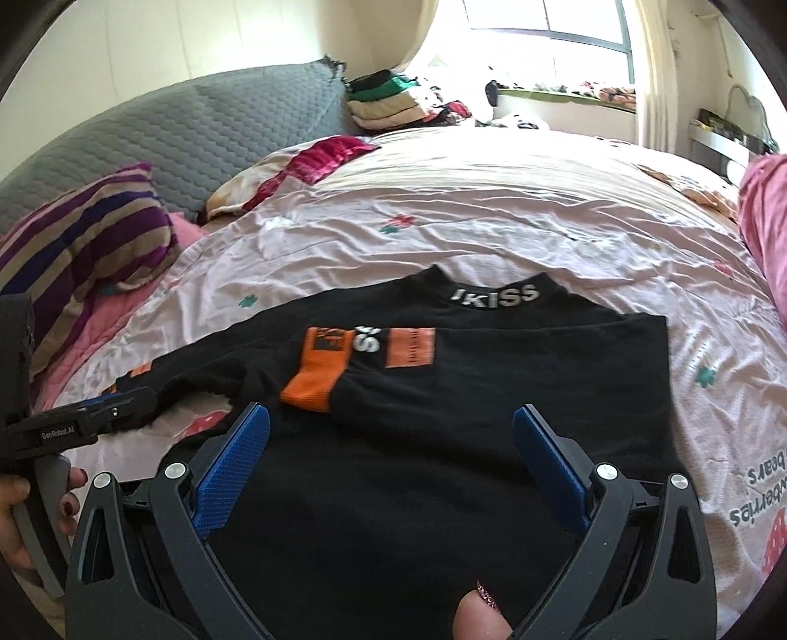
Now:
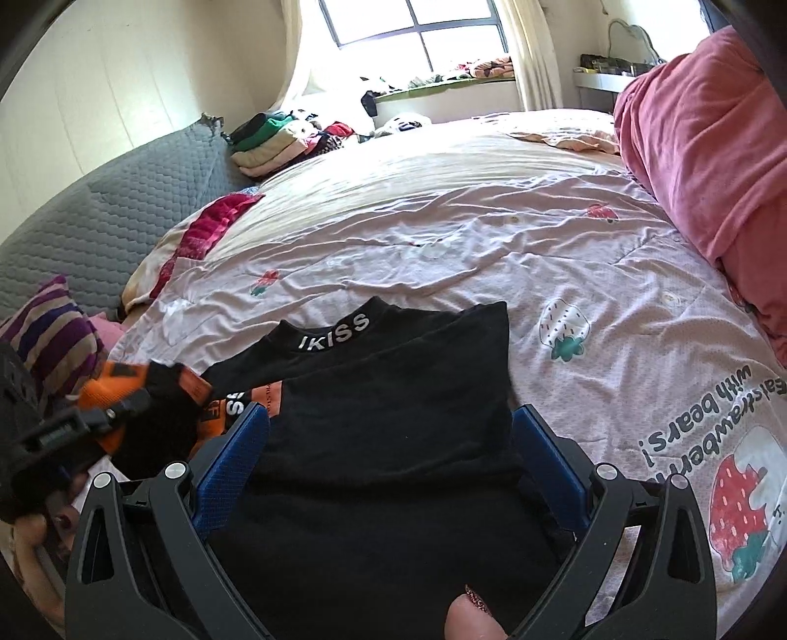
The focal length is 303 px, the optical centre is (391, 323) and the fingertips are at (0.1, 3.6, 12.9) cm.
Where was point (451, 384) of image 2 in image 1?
[623, 379]
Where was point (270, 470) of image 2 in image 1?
[410, 428]
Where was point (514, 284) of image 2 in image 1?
[666, 305]
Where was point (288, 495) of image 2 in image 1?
[429, 459]
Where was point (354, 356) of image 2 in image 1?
[521, 325]
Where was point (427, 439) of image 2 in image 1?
[601, 429]
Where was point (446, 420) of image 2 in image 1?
[618, 414]
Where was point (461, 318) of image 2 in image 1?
[629, 319]
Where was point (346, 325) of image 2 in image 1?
[515, 290]
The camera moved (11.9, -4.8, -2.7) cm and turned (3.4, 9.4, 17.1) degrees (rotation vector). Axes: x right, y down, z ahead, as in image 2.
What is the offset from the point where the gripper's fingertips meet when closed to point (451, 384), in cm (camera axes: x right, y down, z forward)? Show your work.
Same point in image 1: (623, 379)
Lens distortion: too large to triangulate
Depth ~ 25.5 cm
Right of the camera ~ 5.3 cm
Down from the camera ~ 5.3 cm
Offset = (right, down, depth) - fingertips = (5.3, 5.3, 25.5) - (0.1, 3.6, 12.9) = (5.2, 1.7, 12.6) cm
Would closing now pinch that exact spot? no
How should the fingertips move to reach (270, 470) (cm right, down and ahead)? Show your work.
Same point in image 1: (410, 428)
Lens distortion: too large to triangulate
Depth ~ 23.2 cm
Right of the camera ~ -10.8 cm
Down from the camera ~ 13.2 cm
Offset = (right, down, depth) - fingertips = (-10.8, 13.2, 23.2) - (0.1, 3.6, 12.9) = (-10.9, 9.6, 10.3) cm
Would closing now pinch that exact spot? no
